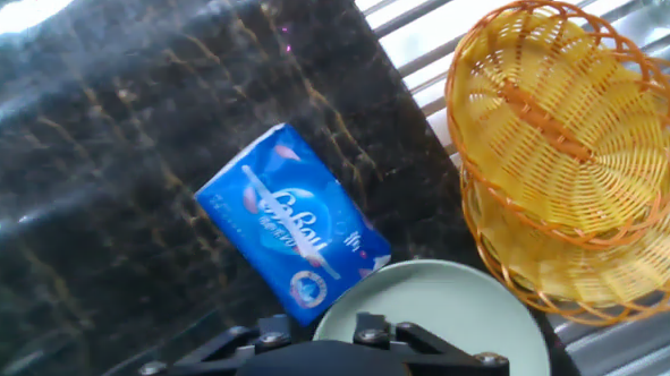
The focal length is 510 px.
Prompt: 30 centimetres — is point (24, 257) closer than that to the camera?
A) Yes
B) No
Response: B) No

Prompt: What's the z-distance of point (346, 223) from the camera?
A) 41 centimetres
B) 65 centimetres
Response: A) 41 centimetres

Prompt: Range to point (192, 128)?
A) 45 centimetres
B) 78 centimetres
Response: A) 45 centimetres

